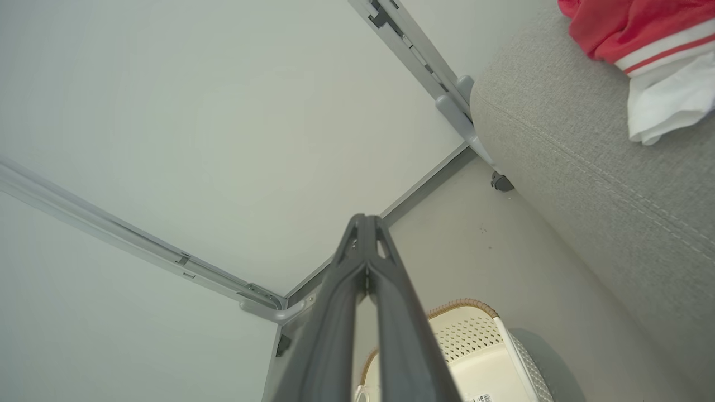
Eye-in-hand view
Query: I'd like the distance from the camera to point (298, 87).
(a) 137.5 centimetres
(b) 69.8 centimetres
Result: b
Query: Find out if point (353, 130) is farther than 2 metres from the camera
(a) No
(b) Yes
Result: a
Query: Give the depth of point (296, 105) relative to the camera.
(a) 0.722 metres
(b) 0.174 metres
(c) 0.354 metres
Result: a
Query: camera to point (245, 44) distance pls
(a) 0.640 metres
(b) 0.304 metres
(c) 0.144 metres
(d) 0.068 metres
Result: a
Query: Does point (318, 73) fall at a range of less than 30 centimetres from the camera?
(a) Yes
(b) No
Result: b
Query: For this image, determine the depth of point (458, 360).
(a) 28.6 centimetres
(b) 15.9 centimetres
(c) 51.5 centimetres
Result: c
